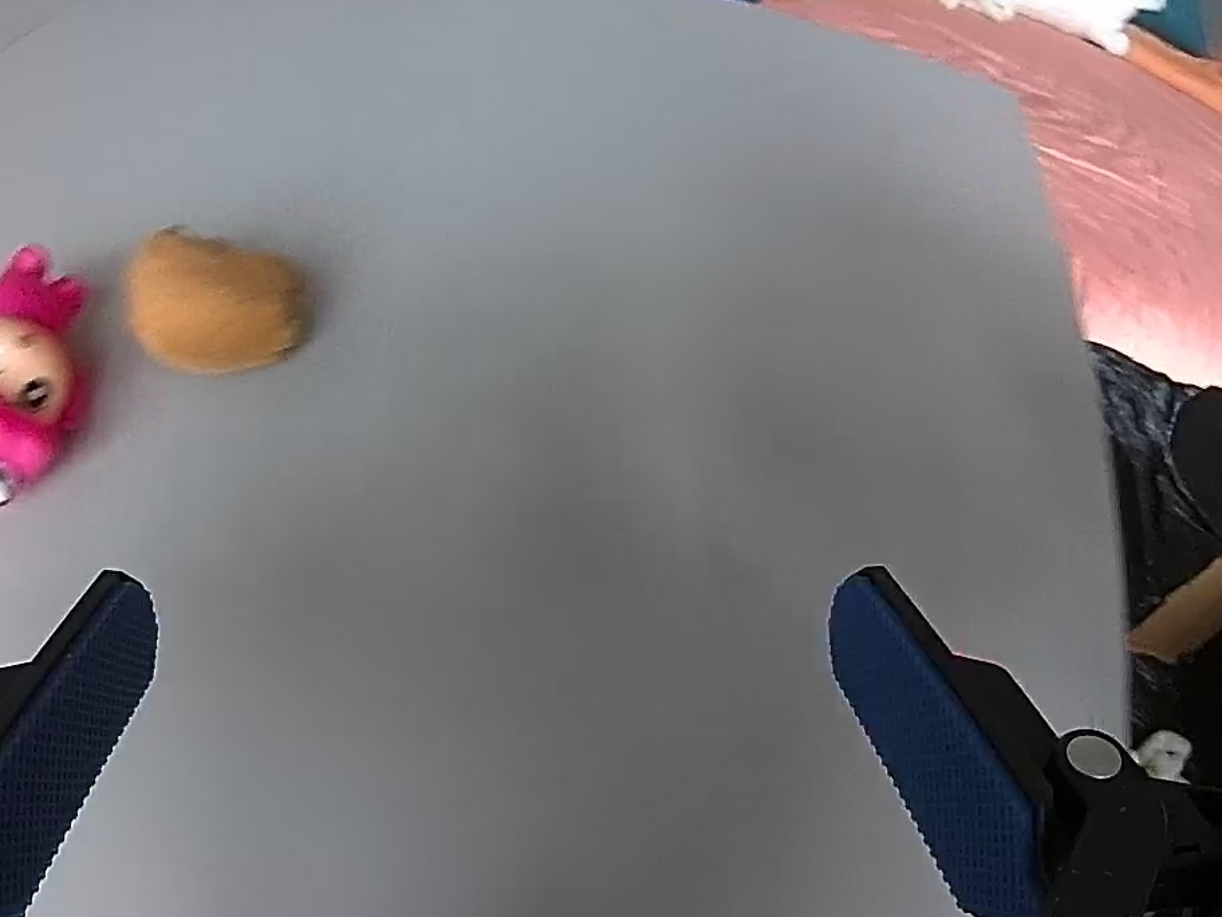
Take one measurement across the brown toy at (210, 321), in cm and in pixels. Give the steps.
True size: about 3.3 cm
Edge pixels: (197, 373), (231, 243)
Apparent size = sqrt((231 - 197)^2 + (373 - 243)^2) = 134 px
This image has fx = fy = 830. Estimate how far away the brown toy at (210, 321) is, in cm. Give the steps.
Distance from the camera = focal length * true size / apparent size = 830 * 3.3 / 134 = 20.4 cm
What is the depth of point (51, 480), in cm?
17.9
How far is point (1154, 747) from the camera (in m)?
0.374
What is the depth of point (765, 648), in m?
0.162
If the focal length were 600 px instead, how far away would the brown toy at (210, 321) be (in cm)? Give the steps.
Distance from the camera = focal length * true size / apparent size = 600 * 3.3 / 134 = 14.8 cm
